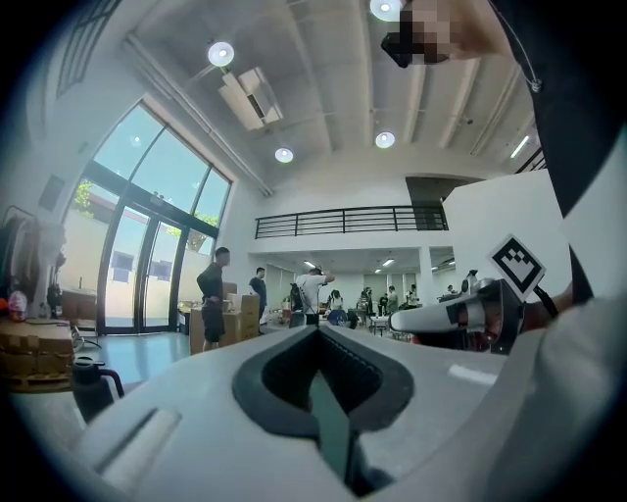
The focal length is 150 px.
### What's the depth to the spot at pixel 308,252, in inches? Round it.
~165 inches

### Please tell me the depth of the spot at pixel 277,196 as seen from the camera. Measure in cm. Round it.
~489 centimetres

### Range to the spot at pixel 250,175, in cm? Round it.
~407 centimetres

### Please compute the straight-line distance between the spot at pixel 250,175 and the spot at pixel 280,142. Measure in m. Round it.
~1.43 metres

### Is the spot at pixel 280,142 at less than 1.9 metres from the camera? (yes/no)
No

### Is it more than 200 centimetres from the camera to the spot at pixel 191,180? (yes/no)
Yes

